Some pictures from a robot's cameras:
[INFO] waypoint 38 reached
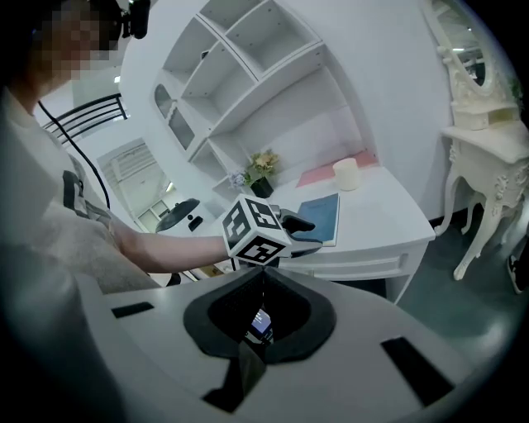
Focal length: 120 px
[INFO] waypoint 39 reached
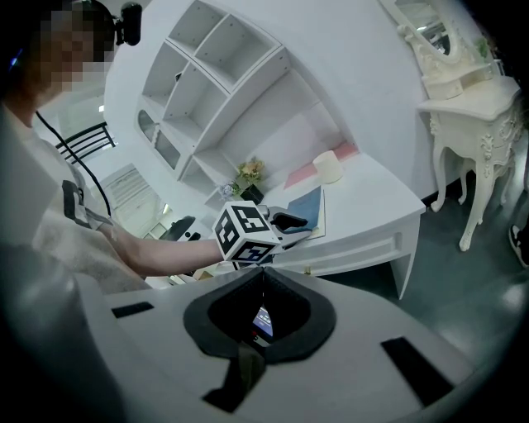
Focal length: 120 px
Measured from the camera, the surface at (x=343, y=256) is 268 millimetres away.
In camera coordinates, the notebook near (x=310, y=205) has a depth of 375 millimetres.
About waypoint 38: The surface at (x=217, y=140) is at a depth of 666 millimetres.
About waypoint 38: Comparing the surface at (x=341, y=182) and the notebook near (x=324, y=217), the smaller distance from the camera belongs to the notebook near (x=324, y=217).
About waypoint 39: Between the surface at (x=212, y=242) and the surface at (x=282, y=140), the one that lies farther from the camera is the surface at (x=282, y=140).
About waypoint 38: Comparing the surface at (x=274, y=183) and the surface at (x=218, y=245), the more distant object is the surface at (x=274, y=183).
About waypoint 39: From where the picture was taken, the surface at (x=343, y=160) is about 463 millimetres away.
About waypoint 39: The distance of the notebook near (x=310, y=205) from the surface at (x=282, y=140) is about 498 millimetres.
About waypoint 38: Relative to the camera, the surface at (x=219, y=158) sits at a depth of 661 millimetres.
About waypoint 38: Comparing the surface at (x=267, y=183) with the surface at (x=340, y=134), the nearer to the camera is the surface at (x=340, y=134).
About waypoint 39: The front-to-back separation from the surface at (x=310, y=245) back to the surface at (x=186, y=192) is 951 millimetres.
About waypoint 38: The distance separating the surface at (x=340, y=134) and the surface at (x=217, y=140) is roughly 685 millimetres.
